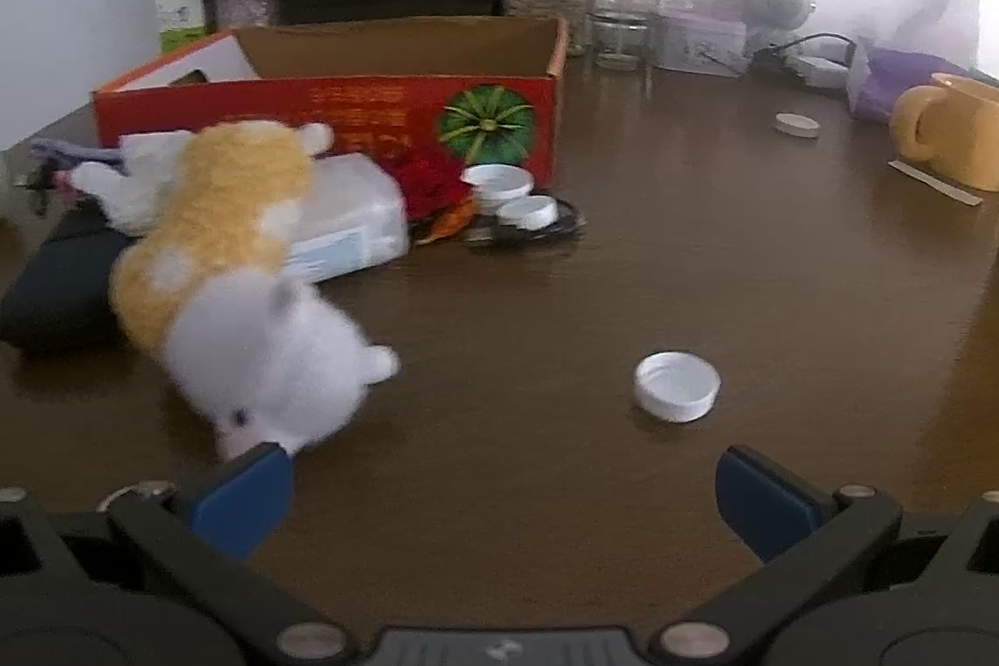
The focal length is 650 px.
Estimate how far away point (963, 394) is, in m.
0.237
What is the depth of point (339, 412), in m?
0.198
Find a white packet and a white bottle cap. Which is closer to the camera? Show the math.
White packet: at (352, 219), depth ≈ 29.6 cm
White bottle cap: at (677, 386), depth ≈ 23.5 cm
Depths: 23.5 < 29.6
Answer: white bottle cap
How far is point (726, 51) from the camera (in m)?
0.672
